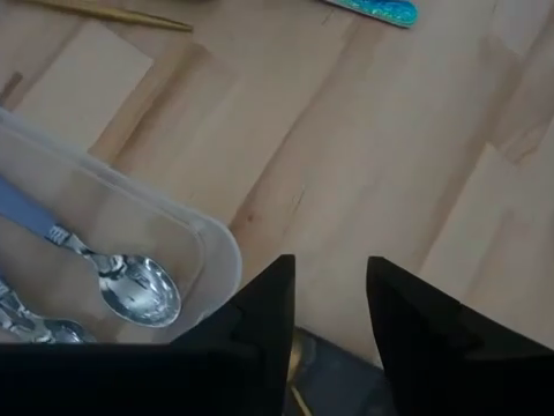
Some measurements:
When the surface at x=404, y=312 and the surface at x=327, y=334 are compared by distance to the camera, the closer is the surface at x=404, y=312.
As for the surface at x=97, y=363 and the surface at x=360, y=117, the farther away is the surface at x=360, y=117.
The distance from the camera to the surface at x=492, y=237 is twenty-nine centimetres.
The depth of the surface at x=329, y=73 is twenty-six centimetres.
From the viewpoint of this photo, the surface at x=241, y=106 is twenty-five centimetres away.
